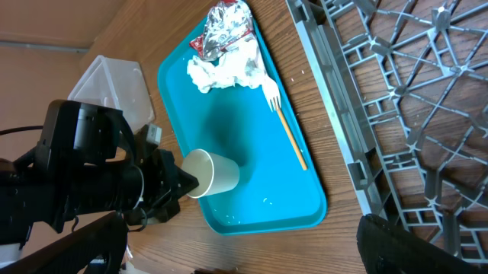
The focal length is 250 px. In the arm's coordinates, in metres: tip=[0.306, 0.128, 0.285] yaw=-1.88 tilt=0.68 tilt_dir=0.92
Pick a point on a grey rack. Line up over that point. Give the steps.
Grey rack: pixel (371, 186)
Spot straight below the gripper: (378, 125)
Gap right in the picture ≈ 0.010 m (measured parallel to the ground, though from here the point appears left of the landing spot)
Gap up in the picture ≈ -0.059 m
Picture right, in the arm's axes = (cos(yaw), sin(yaw)) = (cos(-1.88), sin(-1.88)) = (-0.304, -0.953)
Picture up, in the arm's axes = (-sin(yaw), cos(yaw)) = (0.953, -0.304)
Move = gap right × picture right + gap up × picture up = 0.010 × (-0.304, -0.953) + (-0.059) × (0.953, -0.304) = (-0.059, 0.008) m
New position = tip + move = (0.306, 0.128) + (-0.059, 0.008) = (0.247, 0.136) m
Length of the move = √((-0.059)² + 0.008²) = 0.060 m
Lined up before the move (within 0.02 m)? 0.060 ≥ 0.02, so no
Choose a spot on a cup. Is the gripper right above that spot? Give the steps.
Cup: pixel (209, 167)
Spot straight below the gripper: (378, 125)
Gap right in the picture ≈ -0.222 m
Gap up in the picture ≈ -0.080 m
Picture right, in the arm's axes = (cos(yaw), sin(yaw)) = (cos(-1.88), sin(-1.88)) = (-0.304, -0.953)
Picture up, in the arm's axes = (-sin(yaw), cos(yaw)) = (0.953, -0.304)
Move = gap right × picture right + gap up × picture up = -0.222 × (-0.304, -0.953) + (-0.080) × (0.953, -0.304) = (-0.009, 0.236) m
New position = tip + move = (0.306, 0.128) + (-0.009, 0.236) = (0.297, 0.364) m
Length of the move = √((-0.009)² + 0.236²) = 0.236 m
Lined up (within 0.02 m)? 0.236 ≥ 0.02, so no
